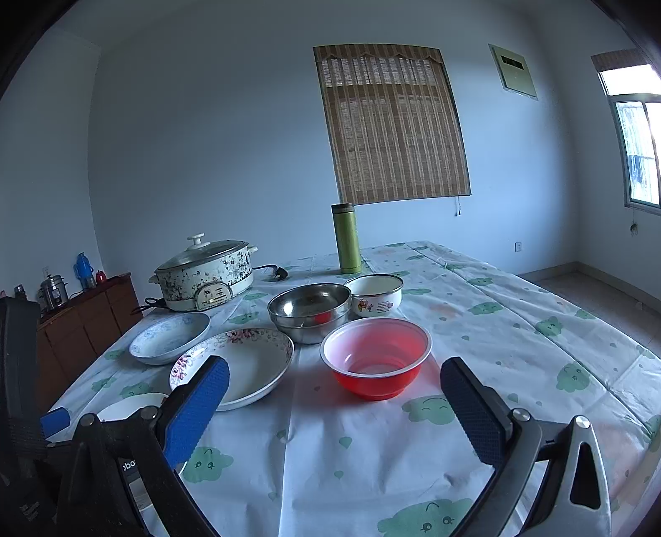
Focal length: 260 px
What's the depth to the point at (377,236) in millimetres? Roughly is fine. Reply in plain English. 2065 millimeters from the camera.
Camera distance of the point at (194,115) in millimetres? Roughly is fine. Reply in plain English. It's 1708 millimeters away.
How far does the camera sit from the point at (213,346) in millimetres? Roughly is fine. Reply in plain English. That's 356 millimeters.
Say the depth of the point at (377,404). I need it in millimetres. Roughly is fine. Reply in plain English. Roughly 229 millimeters.
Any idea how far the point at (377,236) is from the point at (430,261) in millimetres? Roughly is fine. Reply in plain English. The distance is about 1408 millimeters.
